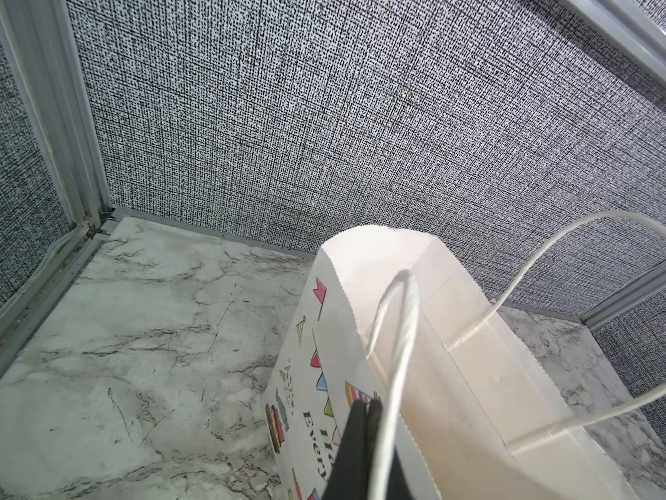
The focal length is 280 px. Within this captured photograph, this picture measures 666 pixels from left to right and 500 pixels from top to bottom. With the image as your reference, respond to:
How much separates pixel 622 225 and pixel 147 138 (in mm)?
886

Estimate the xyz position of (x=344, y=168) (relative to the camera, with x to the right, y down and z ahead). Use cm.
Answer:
(2.1, -12.3, 45.7)

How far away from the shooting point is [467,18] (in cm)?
33.1

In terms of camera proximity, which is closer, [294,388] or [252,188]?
[294,388]

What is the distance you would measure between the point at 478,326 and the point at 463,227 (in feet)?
1.327

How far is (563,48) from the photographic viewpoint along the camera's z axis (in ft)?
1.141

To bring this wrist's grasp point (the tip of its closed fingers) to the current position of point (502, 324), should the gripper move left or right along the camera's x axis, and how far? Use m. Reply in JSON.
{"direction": "right", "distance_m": 0.105}

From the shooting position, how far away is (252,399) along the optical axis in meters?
0.347

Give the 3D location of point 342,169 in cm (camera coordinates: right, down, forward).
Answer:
(1.8, -12.3, 45.8)

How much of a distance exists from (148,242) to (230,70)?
26.0cm

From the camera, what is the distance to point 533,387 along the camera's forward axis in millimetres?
154

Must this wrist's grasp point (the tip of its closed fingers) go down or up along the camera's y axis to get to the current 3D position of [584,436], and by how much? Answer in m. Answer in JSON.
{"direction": "down", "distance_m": 0.043}

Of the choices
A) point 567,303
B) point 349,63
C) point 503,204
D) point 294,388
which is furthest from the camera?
point 567,303

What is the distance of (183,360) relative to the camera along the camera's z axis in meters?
0.352

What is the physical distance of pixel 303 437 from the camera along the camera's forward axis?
0.617 feet

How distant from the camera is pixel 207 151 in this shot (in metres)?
0.438

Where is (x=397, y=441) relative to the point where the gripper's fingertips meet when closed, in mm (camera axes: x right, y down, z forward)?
(18, 16, 11)

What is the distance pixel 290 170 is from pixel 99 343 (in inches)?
12.57

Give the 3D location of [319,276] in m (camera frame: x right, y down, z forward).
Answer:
(-0.007, 0.014, 0.153)

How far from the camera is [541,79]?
14.63 inches

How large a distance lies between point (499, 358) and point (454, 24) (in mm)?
367

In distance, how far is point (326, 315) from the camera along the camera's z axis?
14.6cm

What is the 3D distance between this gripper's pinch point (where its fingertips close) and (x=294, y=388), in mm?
117

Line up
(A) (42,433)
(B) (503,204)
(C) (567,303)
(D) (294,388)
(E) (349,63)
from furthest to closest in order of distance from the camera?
(C) (567,303) > (B) (503,204) > (E) (349,63) > (A) (42,433) > (D) (294,388)

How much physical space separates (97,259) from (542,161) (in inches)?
27.26

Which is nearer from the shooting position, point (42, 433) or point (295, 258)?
point (42, 433)

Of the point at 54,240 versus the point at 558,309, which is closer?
the point at 54,240
